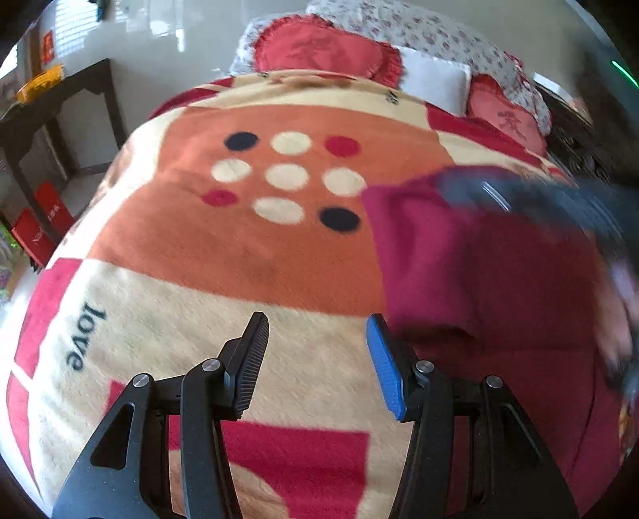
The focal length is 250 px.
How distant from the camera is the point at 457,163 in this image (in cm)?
22.8

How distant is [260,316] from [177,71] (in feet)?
5.06

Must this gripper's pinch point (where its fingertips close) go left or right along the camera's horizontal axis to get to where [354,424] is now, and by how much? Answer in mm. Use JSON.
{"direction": "right", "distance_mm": 22}

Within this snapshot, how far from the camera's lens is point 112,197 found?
21.2 centimetres

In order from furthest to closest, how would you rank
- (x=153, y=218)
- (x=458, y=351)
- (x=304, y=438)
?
1. (x=153, y=218)
2. (x=458, y=351)
3. (x=304, y=438)

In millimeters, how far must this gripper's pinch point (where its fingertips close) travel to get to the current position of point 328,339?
27

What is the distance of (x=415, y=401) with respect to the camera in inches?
2.59

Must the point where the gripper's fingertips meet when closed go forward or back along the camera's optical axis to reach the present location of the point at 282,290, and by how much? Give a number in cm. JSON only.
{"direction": "forward", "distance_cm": 3.5}

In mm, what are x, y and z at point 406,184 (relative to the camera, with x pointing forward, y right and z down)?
(200, 80, -70)

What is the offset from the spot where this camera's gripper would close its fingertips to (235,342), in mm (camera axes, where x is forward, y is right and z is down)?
(-39, -32, -3)

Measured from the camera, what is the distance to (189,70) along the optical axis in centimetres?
91.0

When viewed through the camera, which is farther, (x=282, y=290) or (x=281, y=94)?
(x=281, y=94)

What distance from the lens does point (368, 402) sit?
5.19 inches

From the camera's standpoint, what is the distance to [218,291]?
6.15 inches

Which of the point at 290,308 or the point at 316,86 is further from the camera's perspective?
the point at 316,86

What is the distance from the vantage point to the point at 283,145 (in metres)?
0.23

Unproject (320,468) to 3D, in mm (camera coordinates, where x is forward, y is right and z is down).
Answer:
(104, 2, 116)

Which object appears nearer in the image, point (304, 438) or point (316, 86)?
point (304, 438)

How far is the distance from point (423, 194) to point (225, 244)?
16.2cm

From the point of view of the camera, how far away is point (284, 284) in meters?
0.17

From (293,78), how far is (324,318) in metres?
0.36

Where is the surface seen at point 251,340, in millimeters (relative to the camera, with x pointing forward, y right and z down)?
(92, -26, 31)

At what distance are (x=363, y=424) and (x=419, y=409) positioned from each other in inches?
3.11

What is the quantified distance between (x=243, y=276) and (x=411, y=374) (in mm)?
126

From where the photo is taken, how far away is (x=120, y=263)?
0.15 m

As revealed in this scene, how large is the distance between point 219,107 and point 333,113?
151 mm

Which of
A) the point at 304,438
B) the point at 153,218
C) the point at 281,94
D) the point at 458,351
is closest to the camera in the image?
the point at 304,438
